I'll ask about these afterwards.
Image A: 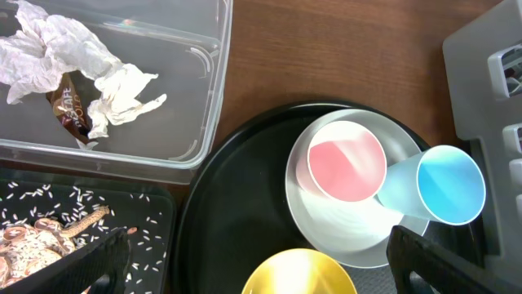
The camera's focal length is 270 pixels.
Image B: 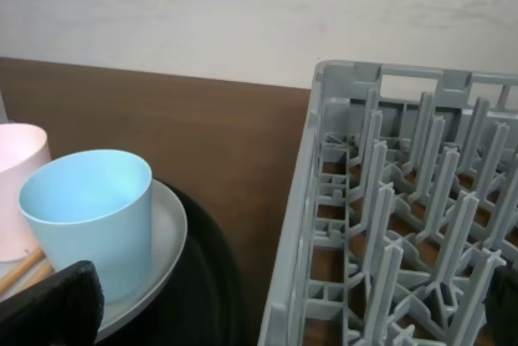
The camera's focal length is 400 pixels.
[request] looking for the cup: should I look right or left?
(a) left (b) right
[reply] (a)
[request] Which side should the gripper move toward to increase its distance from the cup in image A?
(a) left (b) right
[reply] (a)
